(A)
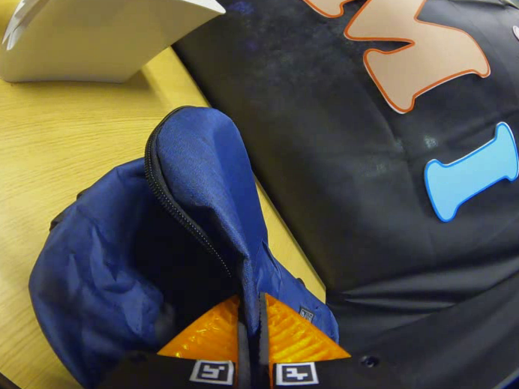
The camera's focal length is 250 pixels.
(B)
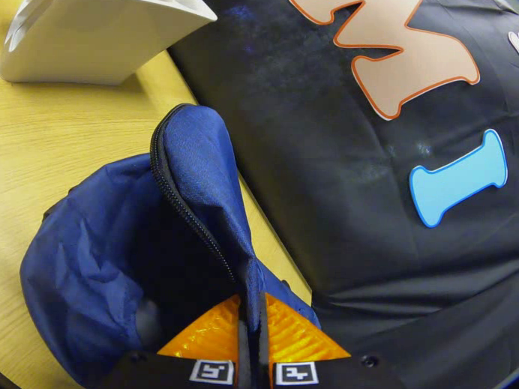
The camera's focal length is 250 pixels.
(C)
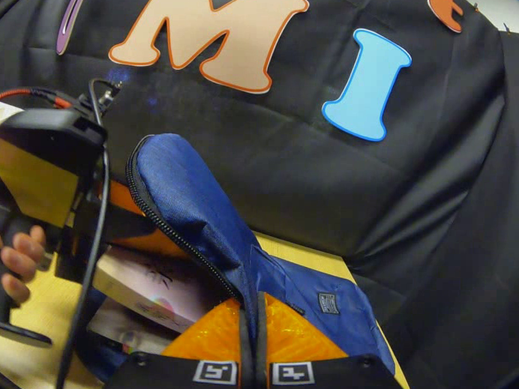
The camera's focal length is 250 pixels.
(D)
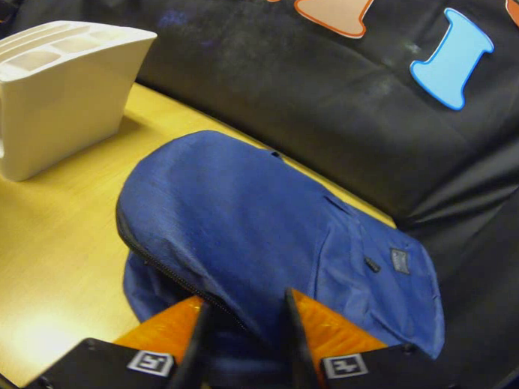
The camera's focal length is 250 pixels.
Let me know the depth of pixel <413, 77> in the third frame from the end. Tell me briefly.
Approximately 35.2 centimeters.
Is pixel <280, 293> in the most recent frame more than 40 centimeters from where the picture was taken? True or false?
False.
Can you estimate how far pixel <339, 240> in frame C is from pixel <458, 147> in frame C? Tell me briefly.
About 47.7 centimeters, straight-line.
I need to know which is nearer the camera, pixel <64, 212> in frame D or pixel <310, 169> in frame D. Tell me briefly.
Pixel <64, 212> in frame D, by the look of it.
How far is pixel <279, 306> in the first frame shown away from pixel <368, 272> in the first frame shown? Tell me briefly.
Approximately 54.0 centimeters.
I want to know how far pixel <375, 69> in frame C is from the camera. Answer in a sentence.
Its depth is about 43.1 centimeters.
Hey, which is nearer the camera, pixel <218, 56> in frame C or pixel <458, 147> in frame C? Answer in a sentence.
That would be pixel <218, 56> in frame C.
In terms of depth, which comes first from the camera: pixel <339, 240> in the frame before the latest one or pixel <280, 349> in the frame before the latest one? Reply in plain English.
Looks like pixel <280, 349> in the frame before the latest one.
